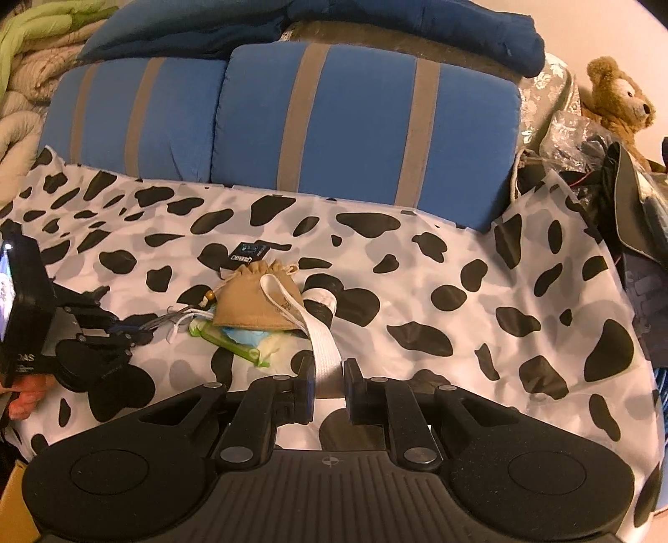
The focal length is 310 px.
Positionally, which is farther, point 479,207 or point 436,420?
point 479,207

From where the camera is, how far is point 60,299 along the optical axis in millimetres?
217

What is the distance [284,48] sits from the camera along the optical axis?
0.475m

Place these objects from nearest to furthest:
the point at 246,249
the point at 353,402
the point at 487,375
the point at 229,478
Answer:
1. the point at 229,478
2. the point at 353,402
3. the point at 487,375
4. the point at 246,249

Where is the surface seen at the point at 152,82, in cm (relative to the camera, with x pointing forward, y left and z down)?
(50.5, 39.9, -46.8)

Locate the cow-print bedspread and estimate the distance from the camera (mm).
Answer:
[459, 334], 370 mm

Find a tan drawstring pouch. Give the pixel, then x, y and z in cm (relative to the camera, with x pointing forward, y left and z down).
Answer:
[255,305], at (31.9, 7.7, 1.5)

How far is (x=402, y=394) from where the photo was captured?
86mm

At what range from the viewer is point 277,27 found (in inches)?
18.59

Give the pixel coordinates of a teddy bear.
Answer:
[618, 100]

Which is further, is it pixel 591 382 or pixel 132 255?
pixel 132 255

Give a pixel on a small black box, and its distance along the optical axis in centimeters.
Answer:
(249,255), 43.4 centimeters

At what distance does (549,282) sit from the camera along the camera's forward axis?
1.275 feet

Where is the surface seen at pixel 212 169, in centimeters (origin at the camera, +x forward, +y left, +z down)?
(60.8, 25.3, -26.2)

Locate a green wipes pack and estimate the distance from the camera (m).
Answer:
[226,338], 0.323 m

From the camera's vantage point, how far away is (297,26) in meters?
0.514

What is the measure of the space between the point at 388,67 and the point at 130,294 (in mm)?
566

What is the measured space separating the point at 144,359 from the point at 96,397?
75mm

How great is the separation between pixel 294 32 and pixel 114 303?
0.655m

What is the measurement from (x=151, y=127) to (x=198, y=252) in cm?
36.4

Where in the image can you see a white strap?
(317, 334)

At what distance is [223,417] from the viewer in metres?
0.081

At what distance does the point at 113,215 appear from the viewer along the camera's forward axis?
1.740 ft
